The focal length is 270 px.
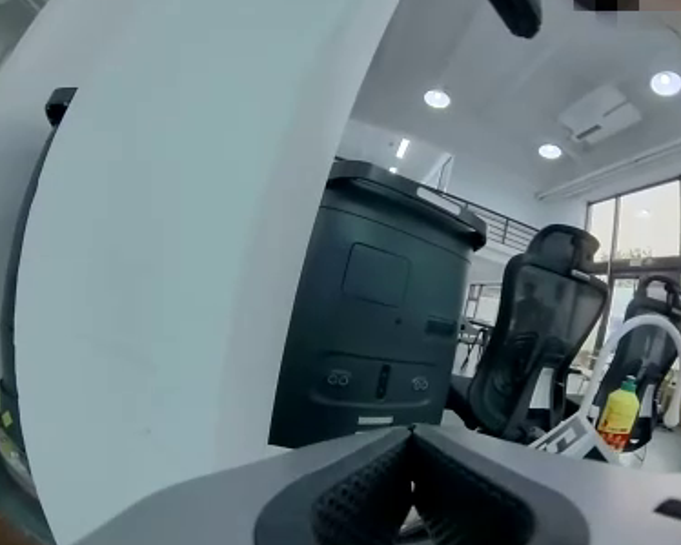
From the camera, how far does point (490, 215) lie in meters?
5.734

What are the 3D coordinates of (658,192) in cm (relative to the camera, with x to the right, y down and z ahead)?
(601.2, -184.2, 306.3)

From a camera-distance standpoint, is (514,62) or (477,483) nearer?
(477,483)

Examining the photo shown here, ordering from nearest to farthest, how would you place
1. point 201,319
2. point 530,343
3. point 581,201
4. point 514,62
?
point 201,319, point 530,343, point 514,62, point 581,201

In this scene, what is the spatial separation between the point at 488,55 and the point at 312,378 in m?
5.693

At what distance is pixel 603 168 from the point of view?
3.904 metres

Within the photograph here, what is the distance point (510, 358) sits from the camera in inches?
30.77

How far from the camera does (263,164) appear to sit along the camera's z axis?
6.91 inches

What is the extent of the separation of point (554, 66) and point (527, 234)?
3.793 meters

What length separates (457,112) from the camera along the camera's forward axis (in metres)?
5.142

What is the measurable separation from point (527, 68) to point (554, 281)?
204.56 inches

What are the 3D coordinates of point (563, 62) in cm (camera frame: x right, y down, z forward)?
(340.0, -368.6, 302.5)

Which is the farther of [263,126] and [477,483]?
[263,126]

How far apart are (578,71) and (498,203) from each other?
3291 millimetres

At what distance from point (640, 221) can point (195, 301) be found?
22.619ft

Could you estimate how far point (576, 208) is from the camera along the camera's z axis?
514.7cm

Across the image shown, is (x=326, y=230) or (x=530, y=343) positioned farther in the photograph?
(x=530, y=343)

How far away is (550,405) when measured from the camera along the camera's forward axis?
680 mm

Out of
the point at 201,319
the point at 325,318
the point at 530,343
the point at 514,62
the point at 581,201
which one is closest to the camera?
the point at 201,319

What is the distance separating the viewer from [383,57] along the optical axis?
464.0cm

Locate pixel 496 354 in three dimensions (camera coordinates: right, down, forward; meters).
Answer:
(0.520, 0.278, 0.800)

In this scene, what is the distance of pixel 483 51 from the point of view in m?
3.684

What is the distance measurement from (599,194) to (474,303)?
418.0 cm
